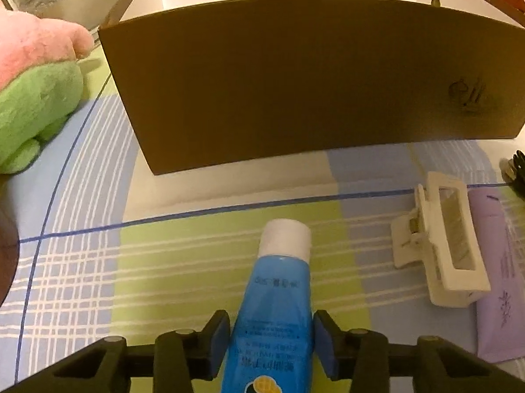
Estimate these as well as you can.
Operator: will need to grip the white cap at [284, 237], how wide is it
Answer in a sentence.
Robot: The real width of the white cap at [284, 237] is roughly 2.5 cm.
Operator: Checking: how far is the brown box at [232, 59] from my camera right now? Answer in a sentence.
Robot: The estimated depth of the brown box at [232, 59] from the camera is 15.5 cm.
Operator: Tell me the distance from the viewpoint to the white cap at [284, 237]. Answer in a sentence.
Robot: The white cap at [284, 237] has a depth from the camera of 15.8 cm.
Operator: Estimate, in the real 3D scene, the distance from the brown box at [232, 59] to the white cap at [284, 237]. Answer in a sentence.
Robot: As the crow flies, the brown box at [232, 59] to the white cap at [284, 237] is 9.9 cm.
